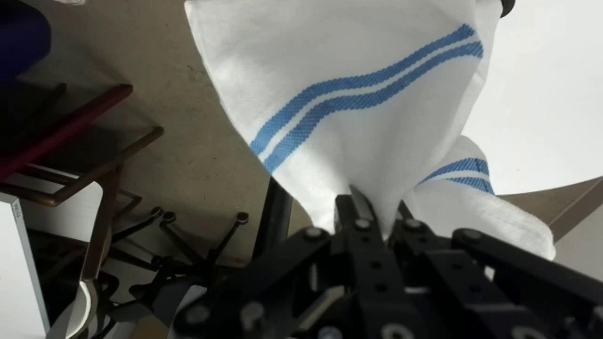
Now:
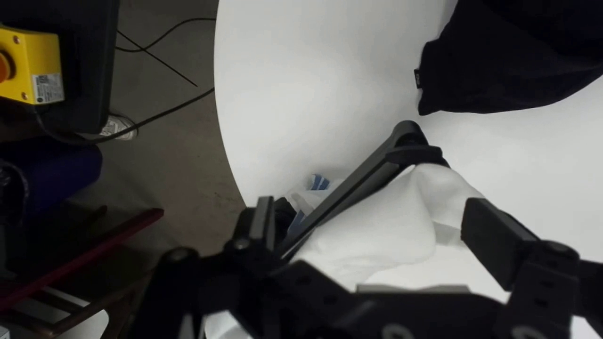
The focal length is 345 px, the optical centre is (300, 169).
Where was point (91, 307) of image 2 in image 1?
[83, 179]
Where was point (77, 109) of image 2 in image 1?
out of view
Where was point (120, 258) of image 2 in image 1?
[90, 138]
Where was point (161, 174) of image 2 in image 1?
[125, 46]
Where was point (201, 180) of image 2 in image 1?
[171, 52]
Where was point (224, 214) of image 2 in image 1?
[198, 89]
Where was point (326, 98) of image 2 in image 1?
out of view
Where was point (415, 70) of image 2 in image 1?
out of view
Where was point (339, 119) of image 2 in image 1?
out of view
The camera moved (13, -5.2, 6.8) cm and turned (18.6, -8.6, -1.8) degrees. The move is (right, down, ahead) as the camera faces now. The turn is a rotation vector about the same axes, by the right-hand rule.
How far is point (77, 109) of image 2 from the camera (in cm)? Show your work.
Same point in image 1: out of view, so can't triangulate
Estimated depth ≈ 39.8 cm
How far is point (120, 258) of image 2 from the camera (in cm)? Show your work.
Same point in image 1: (90, 138)
Lens distortion: small
With the camera's turn undone = (90, 138) rotated by (-18.6, 8.6, 1.8) degrees = (152, 244)
Shift in x = 152 - 120 = 32 px
Pixels from centre = 152 - 300 = -148 px
Depth = (focal length * move right - pixels from centre * move ahead) / shift = (345 * 13 - (-148) * 6.8) / 32 = (4485 - (-1006.4)) / 32 = 5491.4 / 32 = 171.6 cm
